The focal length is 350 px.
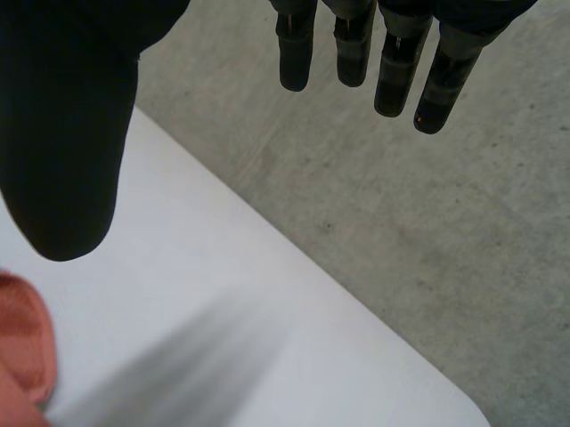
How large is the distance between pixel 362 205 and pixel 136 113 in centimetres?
53.6

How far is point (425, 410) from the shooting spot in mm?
510

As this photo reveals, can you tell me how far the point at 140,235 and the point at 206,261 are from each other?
0.093 m

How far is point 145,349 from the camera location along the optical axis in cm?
32.3

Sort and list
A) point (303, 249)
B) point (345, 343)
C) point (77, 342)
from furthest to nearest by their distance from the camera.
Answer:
point (303, 249), point (345, 343), point (77, 342)

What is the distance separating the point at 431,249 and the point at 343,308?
192 millimetres

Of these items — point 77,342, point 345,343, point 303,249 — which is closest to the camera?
point 77,342

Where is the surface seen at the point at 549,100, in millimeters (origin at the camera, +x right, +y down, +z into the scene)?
(414, -171, 537)

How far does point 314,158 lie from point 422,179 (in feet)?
0.660

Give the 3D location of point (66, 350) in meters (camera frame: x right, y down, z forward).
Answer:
(-0.175, 0.114, 0.282)

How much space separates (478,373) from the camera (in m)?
0.633

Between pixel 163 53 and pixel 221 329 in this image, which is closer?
pixel 221 329

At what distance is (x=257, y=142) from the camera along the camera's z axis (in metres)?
0.723

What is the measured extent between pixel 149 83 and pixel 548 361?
955 mm

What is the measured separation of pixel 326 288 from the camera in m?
0.630

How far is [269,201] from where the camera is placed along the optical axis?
0.732m

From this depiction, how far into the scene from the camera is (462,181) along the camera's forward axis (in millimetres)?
597

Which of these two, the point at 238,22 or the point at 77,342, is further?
the point at 238,22

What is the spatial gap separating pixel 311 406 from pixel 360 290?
34.0 cm

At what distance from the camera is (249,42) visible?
0.698 metres

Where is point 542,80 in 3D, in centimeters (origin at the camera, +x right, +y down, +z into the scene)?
(40.3, -20.1, 53.7)

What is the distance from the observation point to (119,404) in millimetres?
271

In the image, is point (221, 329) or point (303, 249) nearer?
point (221, 329)
